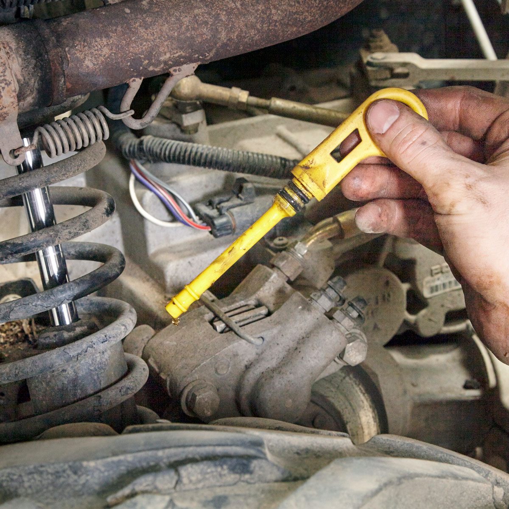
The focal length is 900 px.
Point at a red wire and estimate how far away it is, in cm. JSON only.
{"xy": [173, 202], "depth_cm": 61.1}
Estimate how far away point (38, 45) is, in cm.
39.9
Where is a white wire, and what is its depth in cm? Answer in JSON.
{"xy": [170, 191], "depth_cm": 61.0}
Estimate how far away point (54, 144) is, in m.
0.42
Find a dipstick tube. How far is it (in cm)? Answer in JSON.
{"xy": [300, 191], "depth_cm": 47.4}
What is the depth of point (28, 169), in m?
0.45
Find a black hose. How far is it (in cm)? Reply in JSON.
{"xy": [191, 151], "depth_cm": 60.7}
